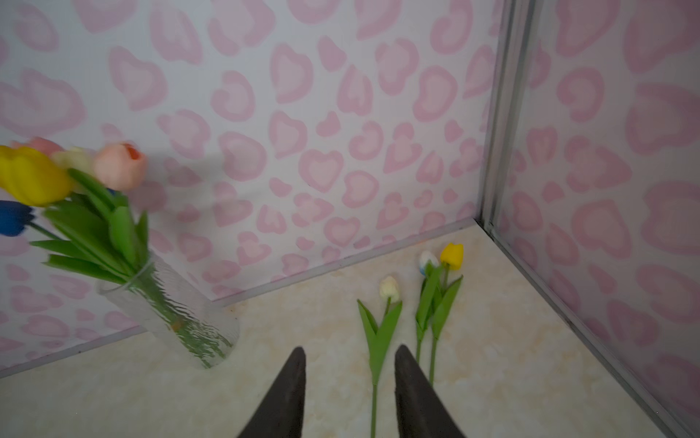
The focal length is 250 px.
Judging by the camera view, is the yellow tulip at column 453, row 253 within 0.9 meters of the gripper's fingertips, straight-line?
yes

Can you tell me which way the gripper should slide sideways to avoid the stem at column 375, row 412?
left

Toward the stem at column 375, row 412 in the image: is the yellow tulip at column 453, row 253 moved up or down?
down

